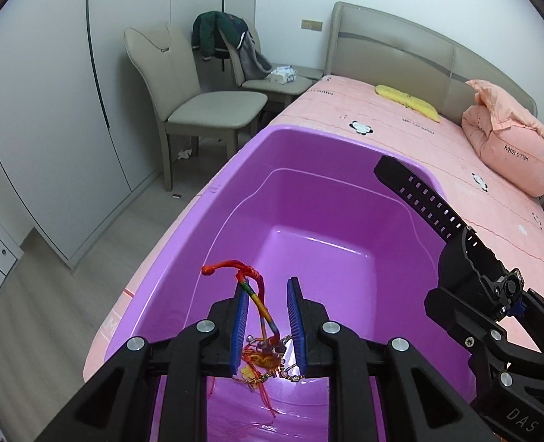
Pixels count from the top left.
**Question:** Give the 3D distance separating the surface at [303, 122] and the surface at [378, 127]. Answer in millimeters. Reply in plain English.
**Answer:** Straight line: 335 millimetres.

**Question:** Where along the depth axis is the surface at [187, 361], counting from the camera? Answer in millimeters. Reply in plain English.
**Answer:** That's 58 millimetres.

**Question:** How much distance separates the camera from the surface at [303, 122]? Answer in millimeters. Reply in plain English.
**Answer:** I'd estimate 743 millimetres.

